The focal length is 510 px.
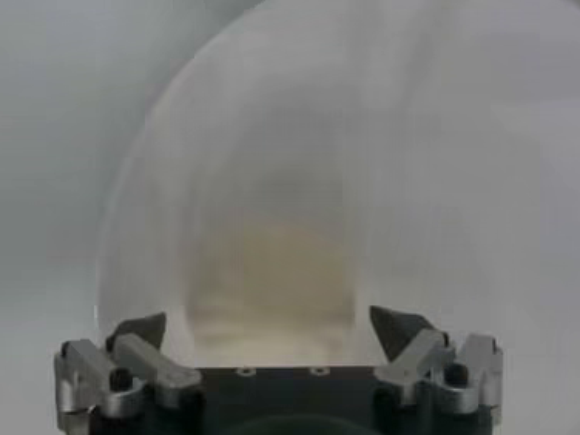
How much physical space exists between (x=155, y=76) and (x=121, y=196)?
5.9 centimetres

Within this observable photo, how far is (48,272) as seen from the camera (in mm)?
229

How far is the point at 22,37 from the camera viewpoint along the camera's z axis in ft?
0.714

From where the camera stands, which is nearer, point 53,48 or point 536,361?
point 53,48

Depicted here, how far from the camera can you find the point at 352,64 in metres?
0.244

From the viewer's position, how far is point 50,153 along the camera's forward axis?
0.225 m

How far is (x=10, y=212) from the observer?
0.732 ft

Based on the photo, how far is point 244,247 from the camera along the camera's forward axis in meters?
0.244

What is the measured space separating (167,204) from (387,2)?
139 mm

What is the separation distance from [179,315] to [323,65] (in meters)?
0.136

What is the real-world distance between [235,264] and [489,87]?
15.5 cm

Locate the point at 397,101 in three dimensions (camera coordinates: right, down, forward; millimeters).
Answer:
(52, -57, 254)

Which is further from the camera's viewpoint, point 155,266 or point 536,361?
point 536,361

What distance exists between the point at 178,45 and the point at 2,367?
0.172m

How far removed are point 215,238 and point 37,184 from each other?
8.6 centimetres

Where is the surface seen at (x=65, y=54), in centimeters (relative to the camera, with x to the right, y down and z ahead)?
(-10.3, -7.5, 22.3)

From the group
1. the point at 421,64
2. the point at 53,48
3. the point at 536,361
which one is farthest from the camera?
the point at 536,361

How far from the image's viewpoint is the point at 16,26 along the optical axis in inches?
8.53

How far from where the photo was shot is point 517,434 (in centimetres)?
29.4

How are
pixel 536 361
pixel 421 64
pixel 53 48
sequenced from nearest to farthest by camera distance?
1. pixel 53 48
2. pixel 421 64
3. pixel 536 361

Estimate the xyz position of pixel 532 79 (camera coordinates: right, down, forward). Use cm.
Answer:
(12.2, -7.0, 26.4)

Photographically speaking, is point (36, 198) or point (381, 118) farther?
point (381, 118)

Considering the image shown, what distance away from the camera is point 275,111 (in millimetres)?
238
